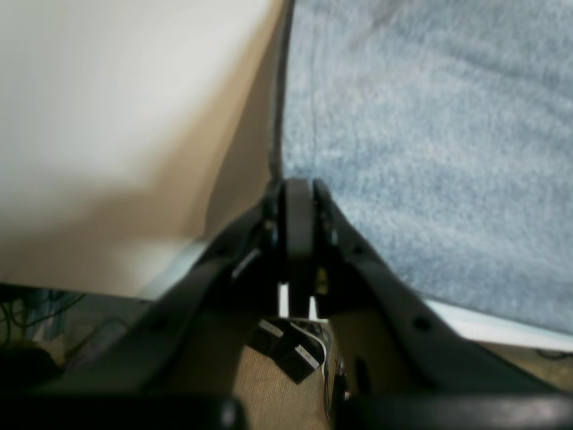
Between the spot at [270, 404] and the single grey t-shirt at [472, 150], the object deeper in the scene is the spot at [270, 404].
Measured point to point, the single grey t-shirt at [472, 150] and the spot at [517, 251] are 77mm apart.
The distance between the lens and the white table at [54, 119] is 181mm.
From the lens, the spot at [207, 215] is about 193mm away.
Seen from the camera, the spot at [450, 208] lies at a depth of 196mm.
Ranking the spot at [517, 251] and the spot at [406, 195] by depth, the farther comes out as the spot at [517, 251].
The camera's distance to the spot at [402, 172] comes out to 183mm.
